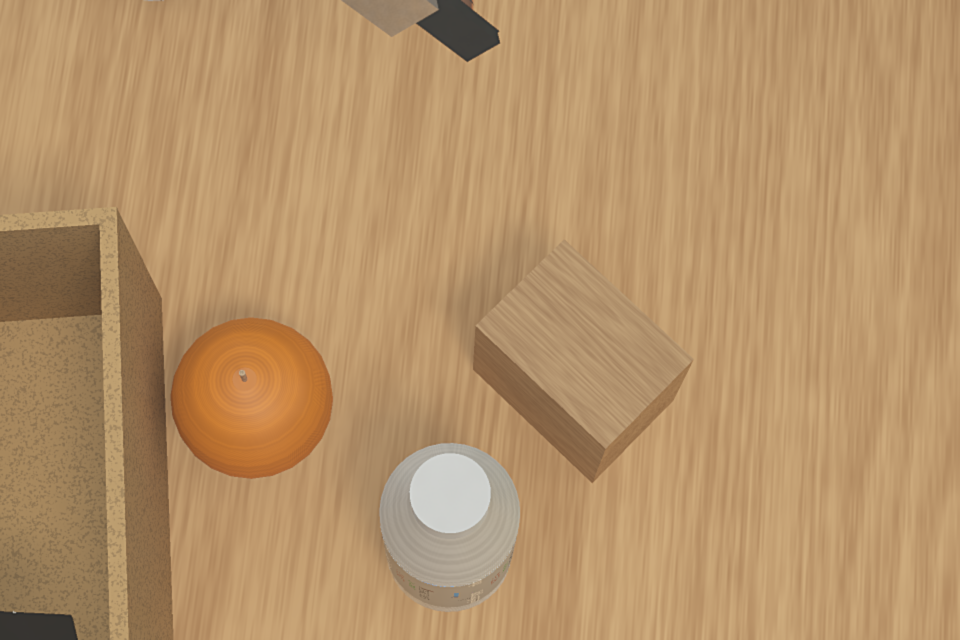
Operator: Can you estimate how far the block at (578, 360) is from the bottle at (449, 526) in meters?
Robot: about 0.109 m
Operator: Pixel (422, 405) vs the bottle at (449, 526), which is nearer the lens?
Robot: the bottle at (449, 526)
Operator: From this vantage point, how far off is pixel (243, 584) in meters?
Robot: about 0.794 m
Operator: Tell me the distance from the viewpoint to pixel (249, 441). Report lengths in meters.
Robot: about 0.756 m
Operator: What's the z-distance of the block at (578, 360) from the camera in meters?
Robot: about 0.753 m
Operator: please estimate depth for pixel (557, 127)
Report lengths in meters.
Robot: about 0.857 m
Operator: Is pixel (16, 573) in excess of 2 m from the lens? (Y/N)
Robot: N
